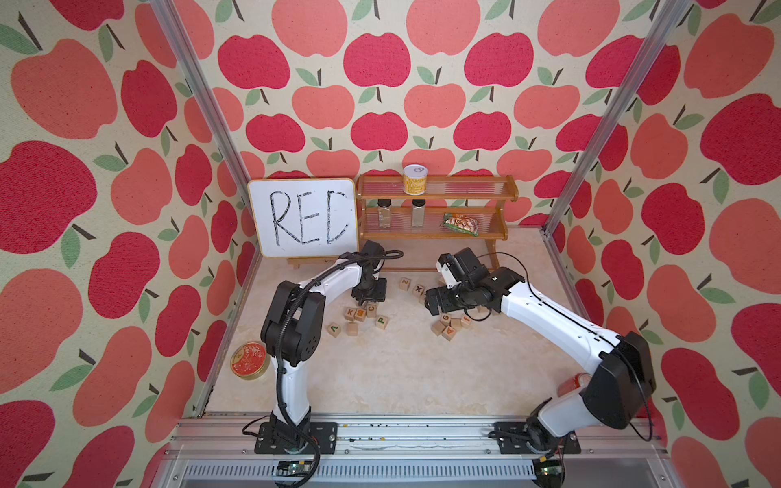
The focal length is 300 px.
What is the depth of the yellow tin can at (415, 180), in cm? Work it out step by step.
Physical size ≈ 9.9 cm
Edges: (415, 163), (415, 196)
Apparent size = 196 - 163 = 33 px
Depth = focal length · physical size / apparent size = 300 · 9.9 / 33 = 90.0 cm
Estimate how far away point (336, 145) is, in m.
1.00
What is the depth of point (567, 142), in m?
0.99
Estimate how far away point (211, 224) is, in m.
0.91
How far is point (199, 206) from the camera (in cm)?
85.4
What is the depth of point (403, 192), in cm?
92.9
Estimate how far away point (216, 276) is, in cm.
93.3
